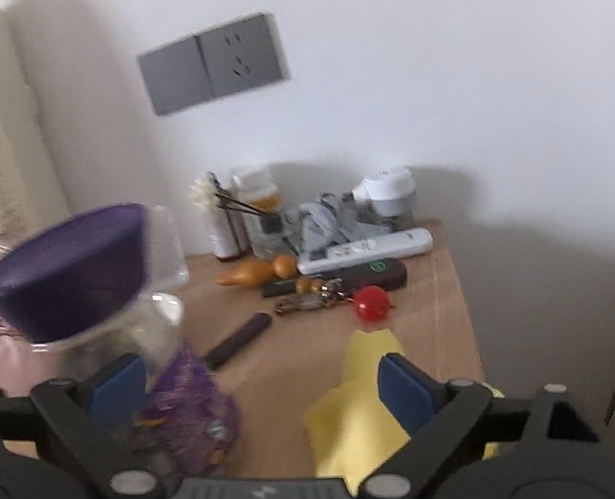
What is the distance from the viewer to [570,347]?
0.558 m

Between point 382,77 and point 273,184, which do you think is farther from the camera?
point 273,184

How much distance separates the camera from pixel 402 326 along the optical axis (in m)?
0.344

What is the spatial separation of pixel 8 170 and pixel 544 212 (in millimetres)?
684

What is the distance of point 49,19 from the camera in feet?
1.492

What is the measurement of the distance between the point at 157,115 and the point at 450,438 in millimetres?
526

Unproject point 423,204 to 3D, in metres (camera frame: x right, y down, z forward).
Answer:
(0.141, -0.055, 0.512)

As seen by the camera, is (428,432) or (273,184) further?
(273,184)

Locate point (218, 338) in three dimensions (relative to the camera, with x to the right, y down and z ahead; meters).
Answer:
(-0.082, 0.082, 0.388)

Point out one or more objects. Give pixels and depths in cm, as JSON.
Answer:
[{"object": "red ball", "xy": [372, 304], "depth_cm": 35.2}, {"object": "jar", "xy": [132, 330], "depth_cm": 19.3}, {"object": "yellow cloth", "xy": [358, 405], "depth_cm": 22.8}]

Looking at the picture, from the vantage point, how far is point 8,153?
18.06 inches

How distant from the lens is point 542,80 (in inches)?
16.25

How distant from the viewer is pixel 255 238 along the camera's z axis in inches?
19.76

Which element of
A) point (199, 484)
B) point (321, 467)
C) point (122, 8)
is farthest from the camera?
point (122, 8)

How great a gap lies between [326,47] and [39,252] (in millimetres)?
377

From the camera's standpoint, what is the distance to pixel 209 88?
0.482m

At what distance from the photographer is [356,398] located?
0.234m

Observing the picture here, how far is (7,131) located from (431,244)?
0.541 meters
